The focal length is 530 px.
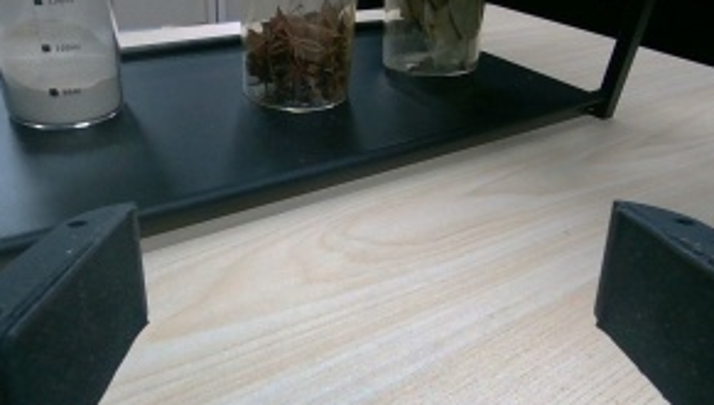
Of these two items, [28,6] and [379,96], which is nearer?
[28,6]

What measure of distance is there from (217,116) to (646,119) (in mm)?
280

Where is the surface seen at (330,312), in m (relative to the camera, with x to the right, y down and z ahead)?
(-0.009, 0.038, 0.184)

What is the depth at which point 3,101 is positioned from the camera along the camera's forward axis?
27.9 cm

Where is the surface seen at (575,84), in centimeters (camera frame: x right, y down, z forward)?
(16.8, -9.1, 41.8)

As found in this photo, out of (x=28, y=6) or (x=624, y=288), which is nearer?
(x=624, y=288)

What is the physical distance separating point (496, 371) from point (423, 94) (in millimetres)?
215

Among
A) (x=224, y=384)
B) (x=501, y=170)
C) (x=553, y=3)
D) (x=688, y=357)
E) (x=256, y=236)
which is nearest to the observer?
(x=688, y=357)

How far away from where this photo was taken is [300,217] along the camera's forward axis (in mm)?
230

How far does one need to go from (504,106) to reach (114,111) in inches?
9.14

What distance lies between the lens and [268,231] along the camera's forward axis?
0.723 feet

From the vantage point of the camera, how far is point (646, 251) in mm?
91

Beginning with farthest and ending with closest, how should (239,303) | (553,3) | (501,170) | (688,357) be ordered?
(553,3), (501,170), (239,303), (688,357)

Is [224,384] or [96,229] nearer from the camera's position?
[96,229]

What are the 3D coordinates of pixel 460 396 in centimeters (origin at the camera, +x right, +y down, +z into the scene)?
(3.0, 5.7, 16.0)

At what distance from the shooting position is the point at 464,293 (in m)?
0.199

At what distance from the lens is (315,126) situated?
292 mm

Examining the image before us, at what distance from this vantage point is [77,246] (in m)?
0.077

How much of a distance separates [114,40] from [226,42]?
0.132 m

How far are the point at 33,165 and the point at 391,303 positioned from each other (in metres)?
0.170

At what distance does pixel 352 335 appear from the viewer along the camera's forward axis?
0.578ft

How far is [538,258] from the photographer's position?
221mm

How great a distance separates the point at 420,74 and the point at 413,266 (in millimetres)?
185
